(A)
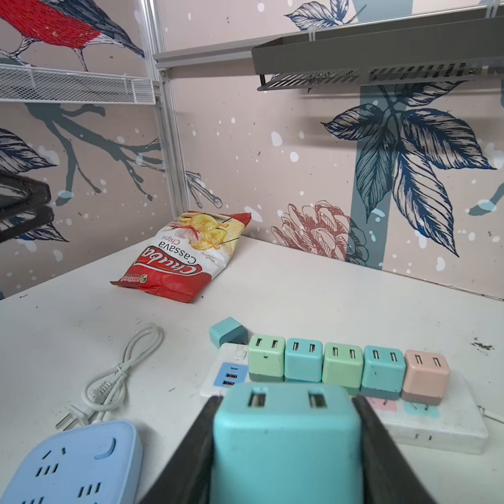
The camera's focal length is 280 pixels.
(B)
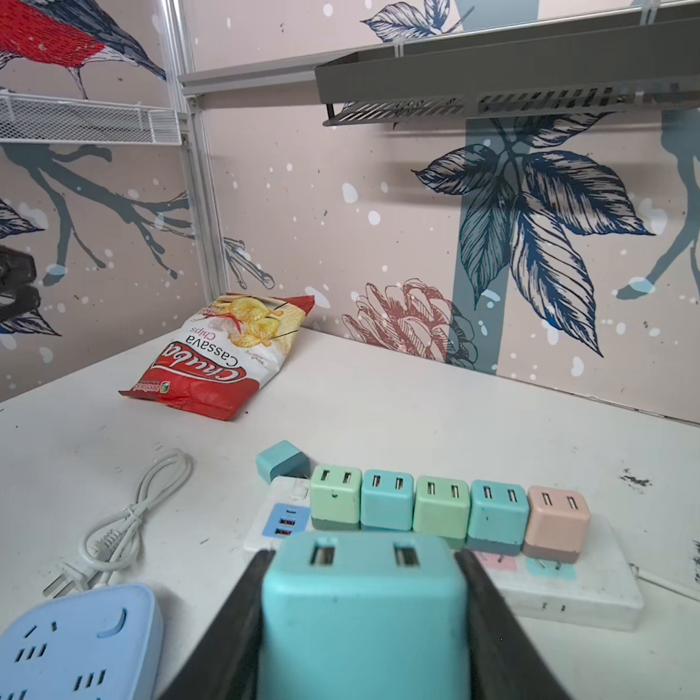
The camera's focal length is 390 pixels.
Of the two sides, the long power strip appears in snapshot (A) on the right.
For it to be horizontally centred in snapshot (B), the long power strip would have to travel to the left.
